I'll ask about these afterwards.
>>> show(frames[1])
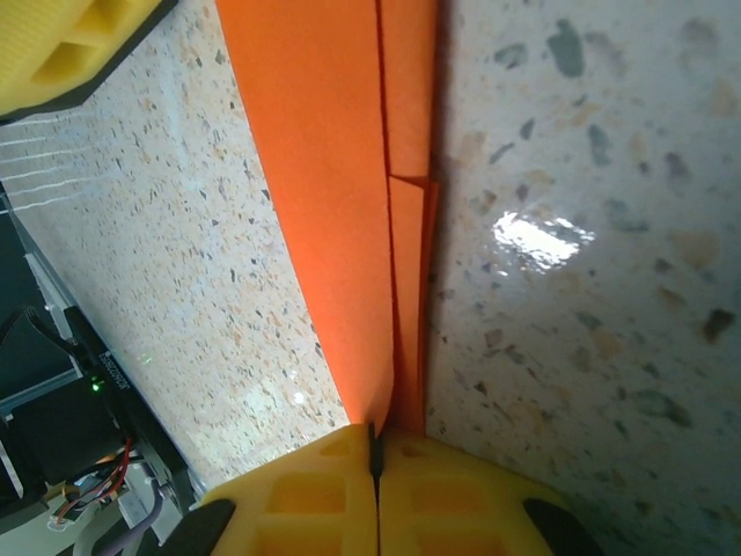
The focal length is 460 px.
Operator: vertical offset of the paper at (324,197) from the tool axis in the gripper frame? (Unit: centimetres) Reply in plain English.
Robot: A correction of 5.2 cm up.
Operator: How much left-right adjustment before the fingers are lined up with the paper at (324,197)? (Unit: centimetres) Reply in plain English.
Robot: Roughly 0.9 cm to the left for the paper at (324,197).
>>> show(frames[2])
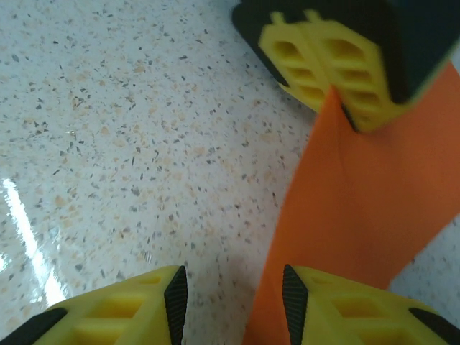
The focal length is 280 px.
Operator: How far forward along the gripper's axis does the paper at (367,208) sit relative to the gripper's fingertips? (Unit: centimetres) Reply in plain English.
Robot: About 4.9 cm.
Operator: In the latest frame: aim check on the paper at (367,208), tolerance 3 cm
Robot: no
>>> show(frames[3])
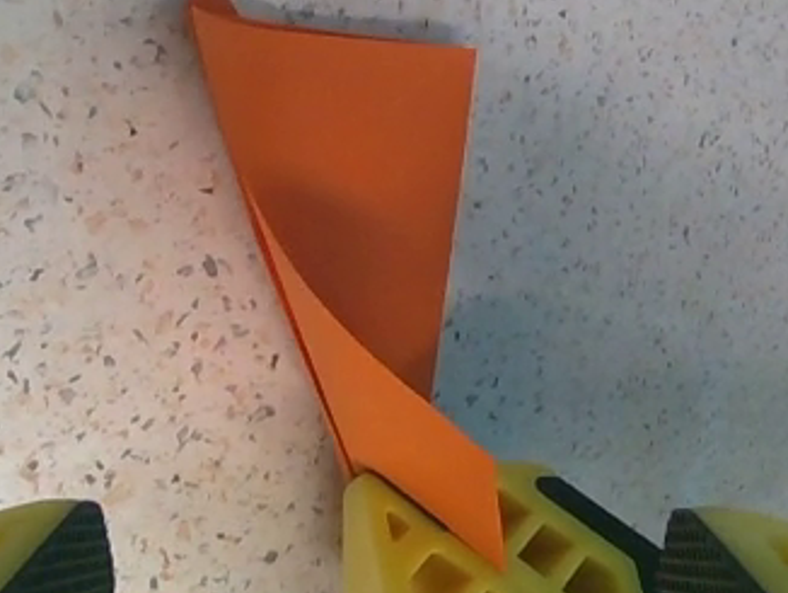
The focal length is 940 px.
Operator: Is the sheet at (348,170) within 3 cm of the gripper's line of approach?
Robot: yes
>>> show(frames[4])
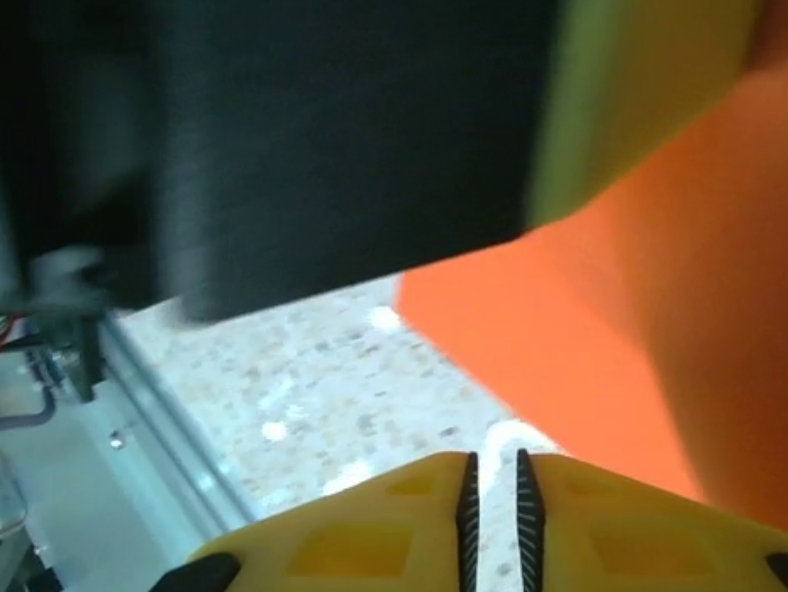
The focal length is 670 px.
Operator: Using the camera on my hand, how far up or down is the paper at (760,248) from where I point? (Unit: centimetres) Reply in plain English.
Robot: Looks like 3.1 cm up.
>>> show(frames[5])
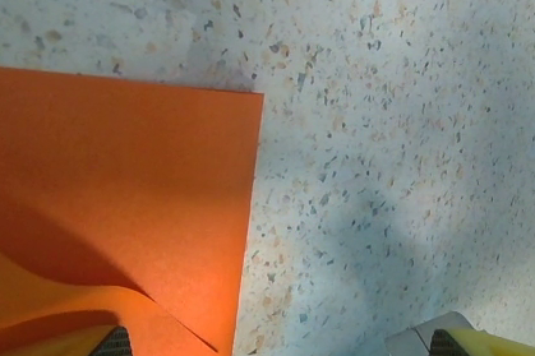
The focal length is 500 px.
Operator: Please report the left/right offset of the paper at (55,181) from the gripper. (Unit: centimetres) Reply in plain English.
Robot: 3.5 cm to the left or so.
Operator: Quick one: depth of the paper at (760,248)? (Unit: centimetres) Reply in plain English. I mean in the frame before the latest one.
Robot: Depth: 9.1 cm.
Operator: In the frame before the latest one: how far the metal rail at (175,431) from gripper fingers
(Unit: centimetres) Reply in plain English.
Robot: Estimated at 24.6 cm.
